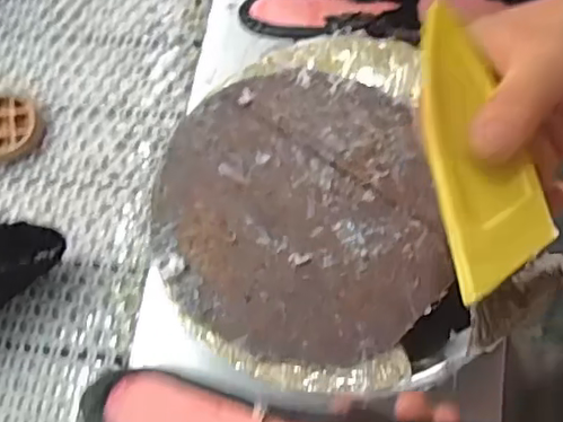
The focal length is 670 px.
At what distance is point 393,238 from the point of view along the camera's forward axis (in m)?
0.38

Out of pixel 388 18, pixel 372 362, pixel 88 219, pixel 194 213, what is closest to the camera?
pixel 372 362

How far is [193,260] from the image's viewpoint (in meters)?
0.40

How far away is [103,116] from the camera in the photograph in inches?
21.76

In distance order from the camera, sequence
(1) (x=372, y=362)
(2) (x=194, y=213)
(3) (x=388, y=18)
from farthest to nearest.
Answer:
(3) (x=388, y=18), (2) (x=194, y=213), (1) (x=372, y=362)

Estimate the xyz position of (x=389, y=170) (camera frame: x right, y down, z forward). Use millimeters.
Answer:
(66, -23, 400)

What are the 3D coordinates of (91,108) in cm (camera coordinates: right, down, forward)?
(-14.6, -7.8, 55.7)

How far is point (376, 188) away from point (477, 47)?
0.413 ft

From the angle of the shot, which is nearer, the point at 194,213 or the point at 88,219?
the point at 194,213

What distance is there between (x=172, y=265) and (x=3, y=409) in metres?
0.19

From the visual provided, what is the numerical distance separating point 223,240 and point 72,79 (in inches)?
10.01

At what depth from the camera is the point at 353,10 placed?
466 mm

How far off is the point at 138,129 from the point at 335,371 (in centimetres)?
27.6

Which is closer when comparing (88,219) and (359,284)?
(359,284)

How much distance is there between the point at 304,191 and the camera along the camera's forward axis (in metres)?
0.40

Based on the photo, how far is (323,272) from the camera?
0.38 metres

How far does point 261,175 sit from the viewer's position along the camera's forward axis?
41.0cm

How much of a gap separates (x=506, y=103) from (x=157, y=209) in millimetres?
228

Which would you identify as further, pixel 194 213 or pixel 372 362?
pixel 194 213

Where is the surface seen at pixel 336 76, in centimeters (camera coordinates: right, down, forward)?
(3.7, -8.4, 43.0)

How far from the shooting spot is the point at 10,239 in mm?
467

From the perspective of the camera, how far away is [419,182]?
1.292 feet

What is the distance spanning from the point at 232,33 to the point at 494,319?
37.2 centimetres
